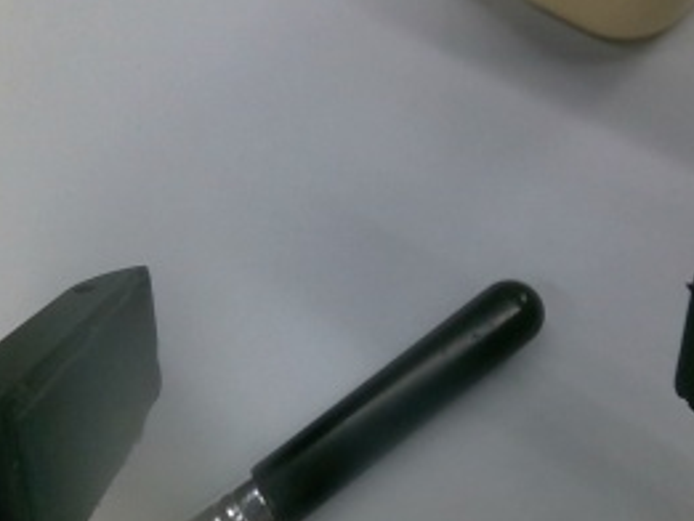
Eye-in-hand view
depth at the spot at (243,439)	150 mm.
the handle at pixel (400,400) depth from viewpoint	134 mm.
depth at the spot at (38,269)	176 mm.
